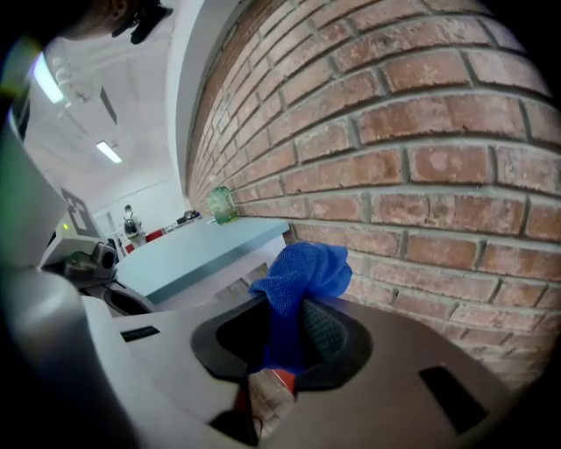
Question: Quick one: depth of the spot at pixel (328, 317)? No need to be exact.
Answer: I'd estimate 66 mm.

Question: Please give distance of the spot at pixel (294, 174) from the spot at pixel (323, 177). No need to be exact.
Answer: My estimate is 70 mm.

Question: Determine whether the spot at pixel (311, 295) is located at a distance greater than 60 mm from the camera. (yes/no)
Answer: yes

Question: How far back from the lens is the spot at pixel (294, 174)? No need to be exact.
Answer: It's about 276 mm away.

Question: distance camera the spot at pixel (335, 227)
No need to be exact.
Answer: About 251 mm from the camera.

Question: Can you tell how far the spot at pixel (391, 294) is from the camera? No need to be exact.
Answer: It's roughly 199 mm from the lens.

